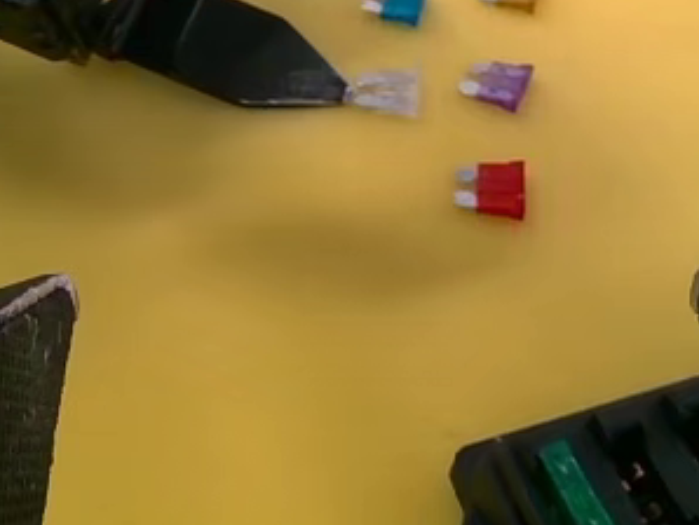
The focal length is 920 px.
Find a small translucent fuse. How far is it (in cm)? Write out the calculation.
Location: (390, 92)
Edge pixels: (348, 92), (421, 92)
Size in pixels = 421 - 348 = 73 px
Physical size ≈ 2.2 cm
Distance from the camera = focal length * physical size / size in pixels = 920 * 2.2 / 73 = 27.7 cm
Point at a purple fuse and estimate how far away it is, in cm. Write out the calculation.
Location: (500, 85)
Edge pixels: (471, 70), (526, 90)
Size in pixels = sqrt((526 - 471)^2 + (90 - 70)^2) = 59 px
Physical size ≈ 1.8 cm
Distance from the camera = focal length * physical size / size in pixels = 920 * 1.8 / 59 = 28.1 cm
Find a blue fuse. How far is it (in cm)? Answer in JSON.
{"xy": [390, 5], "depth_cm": 29.7}
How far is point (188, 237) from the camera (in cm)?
23.4
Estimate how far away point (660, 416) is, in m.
0.17
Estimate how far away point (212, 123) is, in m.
0.27
